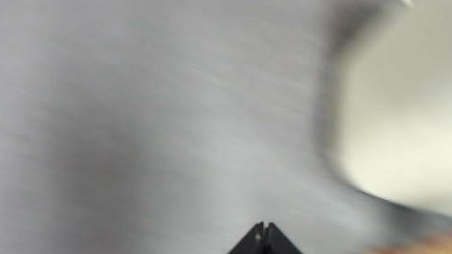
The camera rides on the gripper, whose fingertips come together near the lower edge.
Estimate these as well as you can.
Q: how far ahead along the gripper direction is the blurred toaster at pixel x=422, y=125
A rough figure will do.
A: 15 cm
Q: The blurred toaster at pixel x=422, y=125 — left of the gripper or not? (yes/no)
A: No
